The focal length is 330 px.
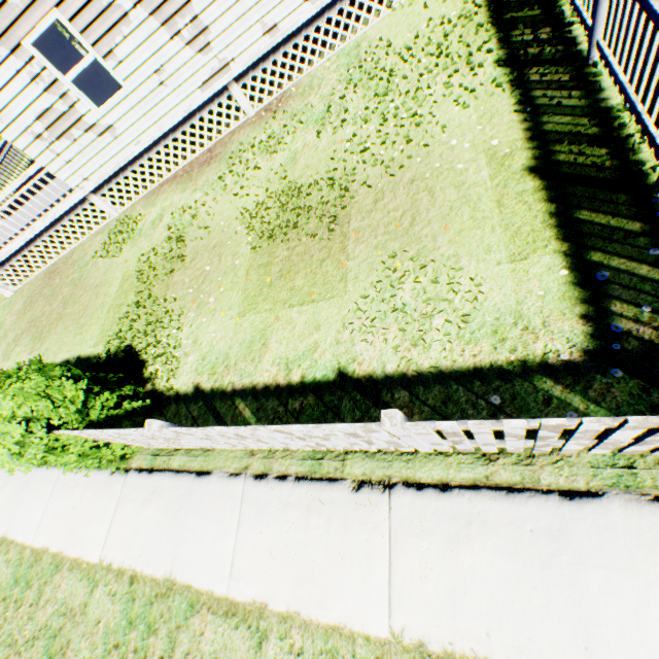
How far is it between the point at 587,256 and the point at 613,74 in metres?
2.46

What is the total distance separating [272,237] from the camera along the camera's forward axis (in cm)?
596

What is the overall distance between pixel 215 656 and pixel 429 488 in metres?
2.70

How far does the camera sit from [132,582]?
404 cm

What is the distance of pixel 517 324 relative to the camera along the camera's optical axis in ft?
11.2

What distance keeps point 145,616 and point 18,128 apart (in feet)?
33.6

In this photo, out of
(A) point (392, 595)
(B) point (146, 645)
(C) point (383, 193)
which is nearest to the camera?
(A) point (392, 595)

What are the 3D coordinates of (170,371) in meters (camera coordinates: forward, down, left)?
(5.59, 0.71, 2.70)

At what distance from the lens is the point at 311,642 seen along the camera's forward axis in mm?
2939

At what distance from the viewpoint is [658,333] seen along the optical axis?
2.87 metres

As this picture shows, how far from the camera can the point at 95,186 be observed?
8953 mm

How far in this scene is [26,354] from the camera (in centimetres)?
851

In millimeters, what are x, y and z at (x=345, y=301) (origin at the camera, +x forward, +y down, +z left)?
(4574, -393, -222)

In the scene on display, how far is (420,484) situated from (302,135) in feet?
23.0

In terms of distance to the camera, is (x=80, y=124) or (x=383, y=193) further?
(x=80, y=124)

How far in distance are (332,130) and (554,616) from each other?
24.8 ft

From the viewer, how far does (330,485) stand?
3475mm

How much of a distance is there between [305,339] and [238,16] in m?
7.46

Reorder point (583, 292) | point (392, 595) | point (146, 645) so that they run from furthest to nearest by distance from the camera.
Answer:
point (146, 645)
point (583, 292)
point (392, 595)

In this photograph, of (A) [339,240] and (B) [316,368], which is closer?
(B) [316,368]

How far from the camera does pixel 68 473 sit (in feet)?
18.1

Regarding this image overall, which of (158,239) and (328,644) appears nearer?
(328,644)

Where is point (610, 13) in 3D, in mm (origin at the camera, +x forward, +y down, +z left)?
(3873, -3710, -3298)
